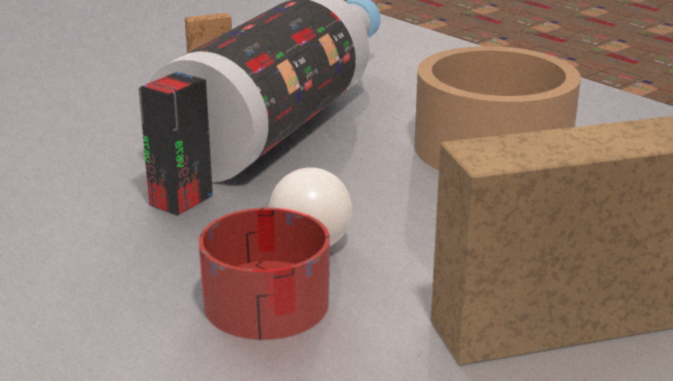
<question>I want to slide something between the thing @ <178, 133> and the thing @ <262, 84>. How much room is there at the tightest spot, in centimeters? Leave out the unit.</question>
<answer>1.0</answer>
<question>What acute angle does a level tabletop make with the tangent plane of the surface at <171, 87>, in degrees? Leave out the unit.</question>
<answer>1</answer>
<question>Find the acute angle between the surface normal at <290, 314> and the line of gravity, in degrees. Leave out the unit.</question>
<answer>89</answer>
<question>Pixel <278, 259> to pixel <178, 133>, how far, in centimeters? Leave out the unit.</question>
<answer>8.8</answer>
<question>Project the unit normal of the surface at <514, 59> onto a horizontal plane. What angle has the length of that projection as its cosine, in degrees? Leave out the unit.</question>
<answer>0</answer>
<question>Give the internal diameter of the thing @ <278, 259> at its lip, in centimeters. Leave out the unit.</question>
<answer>5.2</answer>
